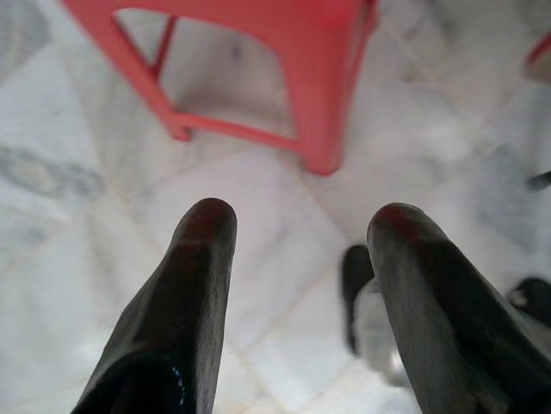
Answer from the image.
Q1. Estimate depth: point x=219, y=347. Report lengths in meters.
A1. Roughly 0.087 meters

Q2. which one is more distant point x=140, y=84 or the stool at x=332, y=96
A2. Point x=140, y=84

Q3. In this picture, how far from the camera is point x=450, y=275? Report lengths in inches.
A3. Roughly 2.7 inches

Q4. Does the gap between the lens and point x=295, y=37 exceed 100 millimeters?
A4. Yep

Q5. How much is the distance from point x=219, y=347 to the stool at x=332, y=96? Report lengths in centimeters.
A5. Roughly 32.2 centimeters

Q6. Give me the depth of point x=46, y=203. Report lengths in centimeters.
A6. Roughly 70.5 centimeters

